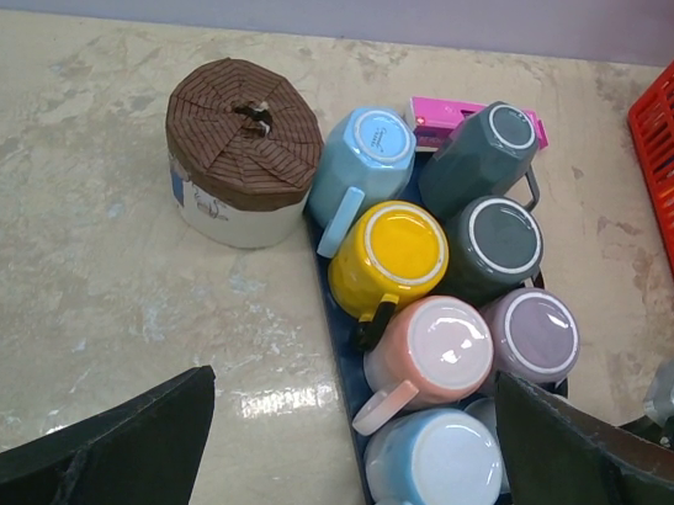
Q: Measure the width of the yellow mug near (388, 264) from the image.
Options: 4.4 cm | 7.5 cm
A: 7.5 cm
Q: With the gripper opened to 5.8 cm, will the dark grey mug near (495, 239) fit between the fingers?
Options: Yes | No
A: No
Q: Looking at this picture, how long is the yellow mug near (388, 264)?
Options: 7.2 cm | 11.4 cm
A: 11.4 cm
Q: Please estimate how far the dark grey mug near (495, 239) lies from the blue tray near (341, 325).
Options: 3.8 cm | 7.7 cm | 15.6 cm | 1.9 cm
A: 15.6 cm
